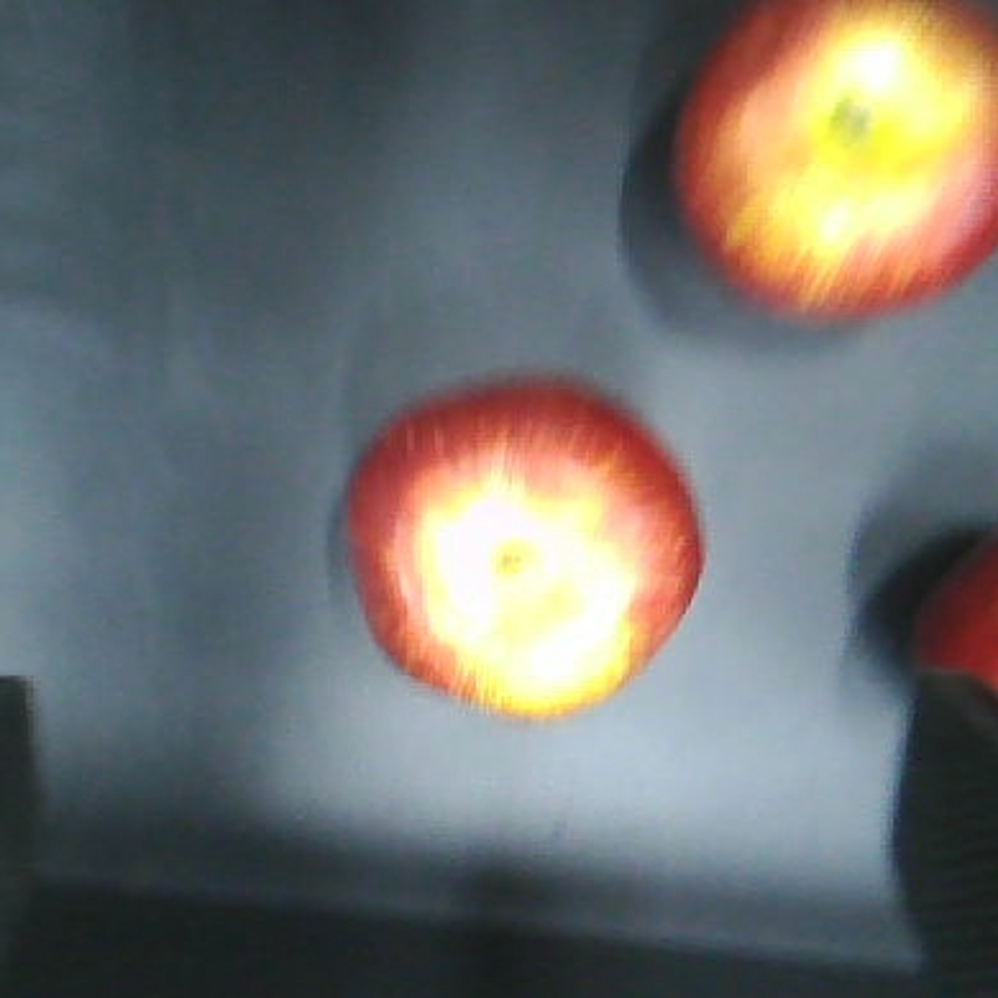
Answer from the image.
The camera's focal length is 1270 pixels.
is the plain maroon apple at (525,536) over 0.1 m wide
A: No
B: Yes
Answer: A: No
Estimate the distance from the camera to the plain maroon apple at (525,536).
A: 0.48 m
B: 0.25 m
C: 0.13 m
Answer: B: 0.25 m
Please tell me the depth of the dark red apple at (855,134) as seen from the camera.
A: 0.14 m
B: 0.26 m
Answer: B: 0.26 m
